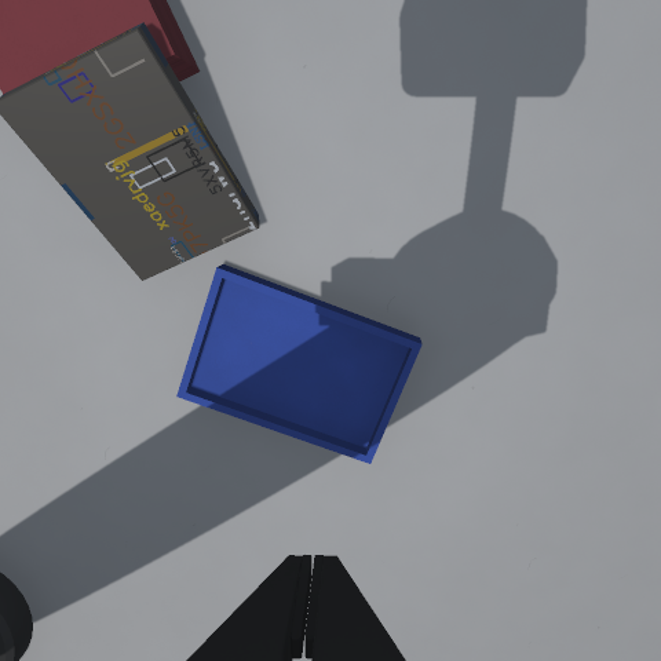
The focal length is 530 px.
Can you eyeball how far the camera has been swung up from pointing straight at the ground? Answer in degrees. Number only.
16
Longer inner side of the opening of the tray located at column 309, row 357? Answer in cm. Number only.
9.7
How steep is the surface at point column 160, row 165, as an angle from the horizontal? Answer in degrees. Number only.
26
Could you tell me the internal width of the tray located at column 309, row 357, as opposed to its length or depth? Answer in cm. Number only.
6.2
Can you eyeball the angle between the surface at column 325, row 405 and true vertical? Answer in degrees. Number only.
90
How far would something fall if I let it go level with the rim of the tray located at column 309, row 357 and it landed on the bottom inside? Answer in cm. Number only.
0.8
